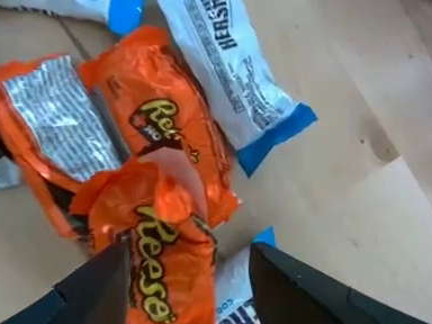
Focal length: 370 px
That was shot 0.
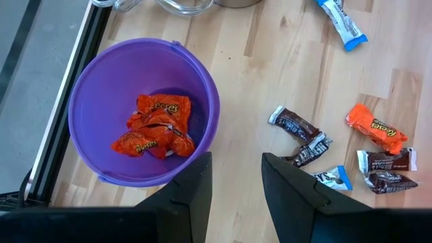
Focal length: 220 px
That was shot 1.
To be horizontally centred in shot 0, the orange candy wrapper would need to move right.
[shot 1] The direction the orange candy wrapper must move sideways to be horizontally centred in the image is left.
